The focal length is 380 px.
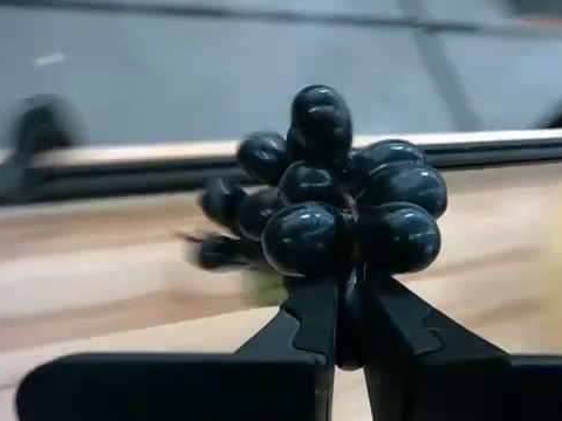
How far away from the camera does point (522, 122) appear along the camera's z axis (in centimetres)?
160.6

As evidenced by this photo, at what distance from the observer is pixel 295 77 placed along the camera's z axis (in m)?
1.525

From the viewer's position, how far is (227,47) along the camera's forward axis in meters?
1.542

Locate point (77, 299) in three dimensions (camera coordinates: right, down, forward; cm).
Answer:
(-12.7, 5.6, 24.9)

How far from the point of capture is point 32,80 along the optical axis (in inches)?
53.64

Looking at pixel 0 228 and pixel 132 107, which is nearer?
pixel 0 228

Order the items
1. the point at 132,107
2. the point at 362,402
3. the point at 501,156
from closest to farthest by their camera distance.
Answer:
1. the point at 362,402
2. the point at 501,156
3. the point at 132,107

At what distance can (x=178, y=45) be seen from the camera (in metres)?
1.515

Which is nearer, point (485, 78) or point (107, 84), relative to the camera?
point (107, 84)

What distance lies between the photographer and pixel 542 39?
6.249ft

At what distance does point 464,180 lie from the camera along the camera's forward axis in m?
0.332

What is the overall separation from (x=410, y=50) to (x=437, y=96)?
0.273 m

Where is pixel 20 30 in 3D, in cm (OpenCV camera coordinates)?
(-92.5, -64.2, 144.2)

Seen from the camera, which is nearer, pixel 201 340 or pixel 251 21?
pixel 201 340

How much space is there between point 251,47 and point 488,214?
4.729 feet

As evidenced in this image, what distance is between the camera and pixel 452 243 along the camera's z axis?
0.301 m

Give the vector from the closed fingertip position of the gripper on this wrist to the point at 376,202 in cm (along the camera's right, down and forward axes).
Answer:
(0.9, -2.2, 0.8)

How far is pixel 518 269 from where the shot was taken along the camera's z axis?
0.299 metres

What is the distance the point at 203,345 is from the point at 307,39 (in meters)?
1.614

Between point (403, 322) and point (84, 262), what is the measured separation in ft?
0.800

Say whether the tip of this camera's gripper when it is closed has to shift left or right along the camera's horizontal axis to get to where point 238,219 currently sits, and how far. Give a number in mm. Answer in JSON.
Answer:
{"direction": "left", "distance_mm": 36}

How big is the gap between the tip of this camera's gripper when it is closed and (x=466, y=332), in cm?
4.7

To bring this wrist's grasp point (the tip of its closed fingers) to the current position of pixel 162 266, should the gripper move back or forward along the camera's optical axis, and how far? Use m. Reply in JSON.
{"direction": "forward", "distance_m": 0.157}

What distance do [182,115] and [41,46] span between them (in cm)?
56.1

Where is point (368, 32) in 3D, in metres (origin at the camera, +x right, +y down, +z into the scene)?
(0.402, -0.819, 1.707)

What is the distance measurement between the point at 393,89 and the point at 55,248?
61.15 inches

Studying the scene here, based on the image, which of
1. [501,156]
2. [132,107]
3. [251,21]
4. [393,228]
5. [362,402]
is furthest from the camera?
[251,21]
